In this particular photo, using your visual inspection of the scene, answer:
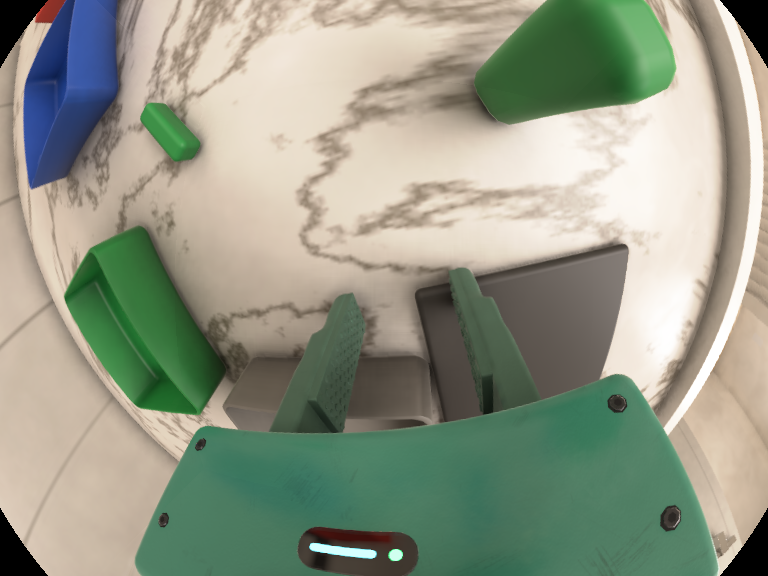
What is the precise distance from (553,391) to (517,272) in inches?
4.51

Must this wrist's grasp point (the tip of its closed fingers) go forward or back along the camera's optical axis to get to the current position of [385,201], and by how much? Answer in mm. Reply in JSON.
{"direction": "back", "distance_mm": 23}

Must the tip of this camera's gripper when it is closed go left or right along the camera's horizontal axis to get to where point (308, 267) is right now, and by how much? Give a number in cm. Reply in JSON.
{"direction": "left", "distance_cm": 5.3}

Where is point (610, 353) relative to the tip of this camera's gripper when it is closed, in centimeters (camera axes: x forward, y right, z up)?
(1.2, 17.3, -5.2)

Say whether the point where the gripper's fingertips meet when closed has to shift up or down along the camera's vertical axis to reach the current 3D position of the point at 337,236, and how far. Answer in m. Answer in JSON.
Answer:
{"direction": "up", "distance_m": 0.028}

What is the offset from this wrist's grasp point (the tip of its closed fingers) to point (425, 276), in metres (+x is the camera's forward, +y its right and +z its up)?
(-0.006, 0.010, 0.007)

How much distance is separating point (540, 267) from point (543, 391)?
0.347 feet

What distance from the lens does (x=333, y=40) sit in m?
0.086

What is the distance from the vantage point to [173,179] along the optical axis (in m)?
0.120

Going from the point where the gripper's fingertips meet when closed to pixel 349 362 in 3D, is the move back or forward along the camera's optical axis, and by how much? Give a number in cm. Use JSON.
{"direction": "back", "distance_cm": 3.7}

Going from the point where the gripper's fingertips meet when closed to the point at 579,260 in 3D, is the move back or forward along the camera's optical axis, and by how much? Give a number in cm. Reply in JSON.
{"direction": "back", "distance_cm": 2.6}

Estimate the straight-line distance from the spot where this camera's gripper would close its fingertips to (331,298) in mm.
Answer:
42

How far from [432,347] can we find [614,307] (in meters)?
0.128

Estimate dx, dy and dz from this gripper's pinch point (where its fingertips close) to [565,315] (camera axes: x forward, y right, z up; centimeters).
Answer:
(-1.0, 9.9, -1.5)

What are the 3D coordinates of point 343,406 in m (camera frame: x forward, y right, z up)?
(0.093, -0.015, -0.045)

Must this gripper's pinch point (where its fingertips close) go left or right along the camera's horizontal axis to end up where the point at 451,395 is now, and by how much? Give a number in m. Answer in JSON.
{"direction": "right", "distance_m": 0.035}

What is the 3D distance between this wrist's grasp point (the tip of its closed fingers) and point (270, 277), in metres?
0.078

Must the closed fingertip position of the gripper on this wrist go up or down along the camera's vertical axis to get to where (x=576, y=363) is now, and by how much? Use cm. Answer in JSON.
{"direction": "down", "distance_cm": 5.3}

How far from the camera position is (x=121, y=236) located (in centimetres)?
11.2

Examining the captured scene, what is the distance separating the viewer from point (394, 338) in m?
0.160
